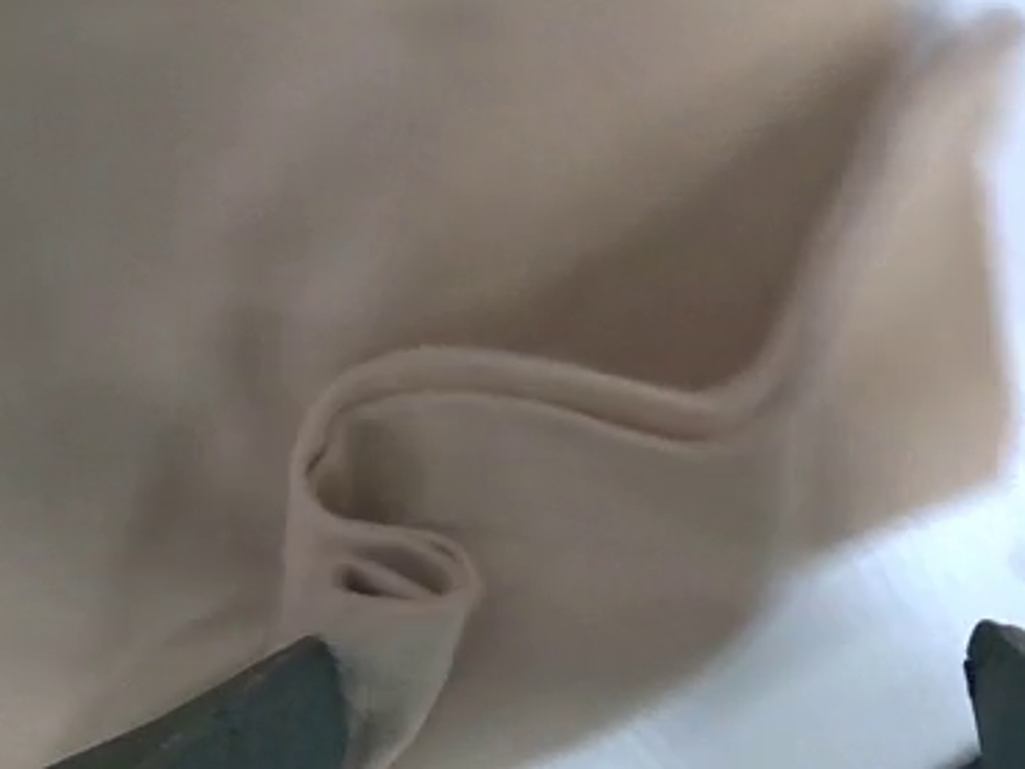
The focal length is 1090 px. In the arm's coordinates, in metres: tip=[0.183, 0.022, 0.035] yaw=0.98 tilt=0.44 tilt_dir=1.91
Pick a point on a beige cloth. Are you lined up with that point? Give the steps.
Beige cloth: at (168, 134)
Where the gripper would land: (624, 561)
Offset right in the image ~ -0.053 m
Offset up in the image ~ 0.065 m
Image right, in the arm's axes = (cos(yaw), sin(yaw)) = (cos(0.98), sin(0.98)) = (0.557, 0.830)
Image up, in the arm's axes = (-sin(yaw), cos(yaw)) = (-0.830, 0.557)
Move = offset right * image right + offset up * image up = -0.053 * (0.557, 0.830) + 0.065 * (-0.830, 0.557) = (-0.083, -0.008) m
Goal = tip + move = (0.183, 0.022) + (-0.083, -0.008) = (0.100, 0.014) m
Distance to move = sqrt((-0.083)**2 + (-0.008)**2) = 0.083 m
Lined up (within 0.02 m)? 0.083 >= 0.02, so no
